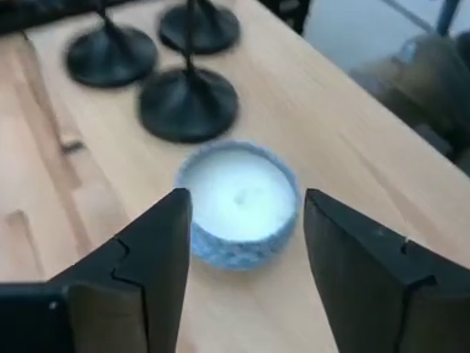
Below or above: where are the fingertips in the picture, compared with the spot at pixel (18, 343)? In the picture, the fingertips are above the spot at pixel (18, 343).
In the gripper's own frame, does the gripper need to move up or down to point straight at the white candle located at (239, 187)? Go down.
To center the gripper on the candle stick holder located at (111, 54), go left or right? Going by the photo, left.
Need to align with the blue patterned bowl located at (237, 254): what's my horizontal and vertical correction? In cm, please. That's 0.0cm left and 5.5cm down.
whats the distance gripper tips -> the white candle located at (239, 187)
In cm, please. 8.6cm.
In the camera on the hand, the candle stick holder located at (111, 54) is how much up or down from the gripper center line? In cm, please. Looks like 1.5cm up.
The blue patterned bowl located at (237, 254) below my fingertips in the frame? Yes.
